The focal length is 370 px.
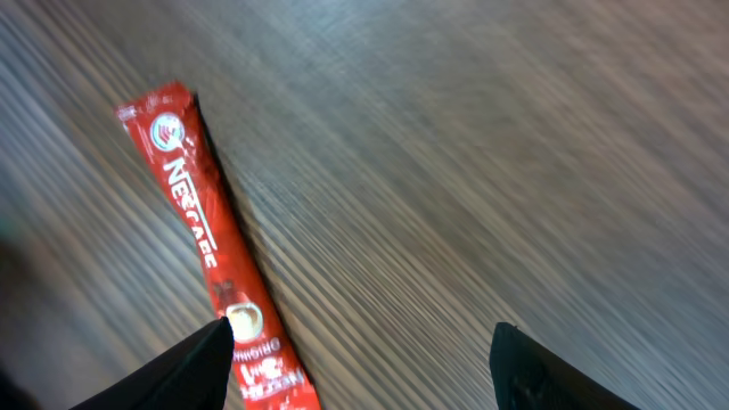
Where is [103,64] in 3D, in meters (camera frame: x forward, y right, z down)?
(0.167, -0.118, -0.064)

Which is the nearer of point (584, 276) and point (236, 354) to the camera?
point (584, 276)

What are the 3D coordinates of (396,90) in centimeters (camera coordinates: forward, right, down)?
(13.2, 1.3, -4.0)

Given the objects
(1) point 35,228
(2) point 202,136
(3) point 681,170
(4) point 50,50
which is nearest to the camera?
(3) point 681,170

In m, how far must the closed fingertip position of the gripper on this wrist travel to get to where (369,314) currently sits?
0.06

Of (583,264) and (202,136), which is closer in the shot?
(583,264)

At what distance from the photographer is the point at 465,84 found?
125 millimetres

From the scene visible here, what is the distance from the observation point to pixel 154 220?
173 mm

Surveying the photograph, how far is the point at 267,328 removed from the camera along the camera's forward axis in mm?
154

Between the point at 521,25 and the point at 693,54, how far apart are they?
4.8cm

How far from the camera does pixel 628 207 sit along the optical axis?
11.7cm

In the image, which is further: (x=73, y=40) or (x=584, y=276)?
(x=73, y=40)

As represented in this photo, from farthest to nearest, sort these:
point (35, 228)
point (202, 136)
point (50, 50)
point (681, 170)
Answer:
point (35, 228) > point (50, 50) > point (202, 136) > point (681, 170)

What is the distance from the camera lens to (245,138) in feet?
0.50

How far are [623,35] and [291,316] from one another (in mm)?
156

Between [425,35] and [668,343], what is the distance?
130 millimetres

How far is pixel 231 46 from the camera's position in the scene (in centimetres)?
14.8

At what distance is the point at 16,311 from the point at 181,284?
125mm

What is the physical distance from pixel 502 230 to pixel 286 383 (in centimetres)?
11.1

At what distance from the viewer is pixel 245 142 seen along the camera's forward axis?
0.501 ft

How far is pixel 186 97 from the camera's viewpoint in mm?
152

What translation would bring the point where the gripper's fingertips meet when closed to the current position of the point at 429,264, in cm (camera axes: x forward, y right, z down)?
(4.4, 2.6, -1.2)

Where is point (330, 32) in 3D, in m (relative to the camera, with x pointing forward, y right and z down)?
(0.135, -0.011, -0.063)

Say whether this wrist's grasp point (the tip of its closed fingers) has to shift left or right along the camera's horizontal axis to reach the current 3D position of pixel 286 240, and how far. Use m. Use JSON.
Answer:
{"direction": "left", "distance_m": 0.031}

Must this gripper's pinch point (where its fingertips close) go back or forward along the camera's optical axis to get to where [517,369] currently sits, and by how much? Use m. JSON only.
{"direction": "back", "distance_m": 0.017}

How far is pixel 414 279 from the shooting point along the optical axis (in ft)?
0.47

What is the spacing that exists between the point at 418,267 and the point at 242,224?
0.08 m
